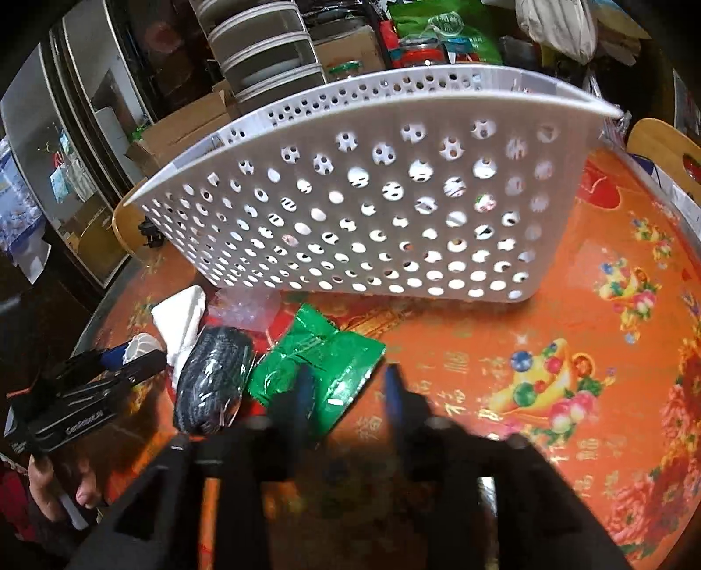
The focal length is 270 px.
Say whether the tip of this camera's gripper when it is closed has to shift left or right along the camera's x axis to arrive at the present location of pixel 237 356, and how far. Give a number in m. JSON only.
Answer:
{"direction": "left", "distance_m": 0.061}

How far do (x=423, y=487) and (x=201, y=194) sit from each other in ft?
0.607

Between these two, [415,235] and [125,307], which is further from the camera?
[125,307]

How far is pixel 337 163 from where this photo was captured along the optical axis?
3.54 inches

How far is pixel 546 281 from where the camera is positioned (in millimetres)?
150

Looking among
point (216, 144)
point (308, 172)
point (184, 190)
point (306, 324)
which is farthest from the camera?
point (216, 144)

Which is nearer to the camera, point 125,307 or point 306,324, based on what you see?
point 306,324

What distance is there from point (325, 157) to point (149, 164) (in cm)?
54.0

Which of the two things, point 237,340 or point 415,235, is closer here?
point 415,235

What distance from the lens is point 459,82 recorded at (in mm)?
175

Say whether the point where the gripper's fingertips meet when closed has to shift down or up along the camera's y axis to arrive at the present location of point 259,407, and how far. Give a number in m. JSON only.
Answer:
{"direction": "down", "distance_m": 0.029}

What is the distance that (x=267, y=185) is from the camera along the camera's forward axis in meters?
0.106

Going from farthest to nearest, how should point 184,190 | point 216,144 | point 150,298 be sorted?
point 150,298
point 216,144
point 184,190

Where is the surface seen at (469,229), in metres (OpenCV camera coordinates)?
(0.051, -0.030, 0.102)

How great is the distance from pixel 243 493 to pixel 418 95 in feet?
0.380

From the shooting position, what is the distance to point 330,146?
84mm

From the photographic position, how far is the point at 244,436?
2.76 inches

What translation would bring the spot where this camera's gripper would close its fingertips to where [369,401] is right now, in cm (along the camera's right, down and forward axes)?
(1.1, 1.9, 1.2)

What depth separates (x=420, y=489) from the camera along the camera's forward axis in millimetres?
103

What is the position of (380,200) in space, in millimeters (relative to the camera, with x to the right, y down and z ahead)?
(13, -40, 101)

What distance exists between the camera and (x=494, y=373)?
12.8cm

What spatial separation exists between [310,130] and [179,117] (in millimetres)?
536

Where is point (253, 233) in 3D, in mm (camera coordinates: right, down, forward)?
(-51, -37, 139)

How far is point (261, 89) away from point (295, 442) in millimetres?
679

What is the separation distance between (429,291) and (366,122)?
10.0cm

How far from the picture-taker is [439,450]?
66 mm

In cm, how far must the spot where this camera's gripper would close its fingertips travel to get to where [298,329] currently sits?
5.6
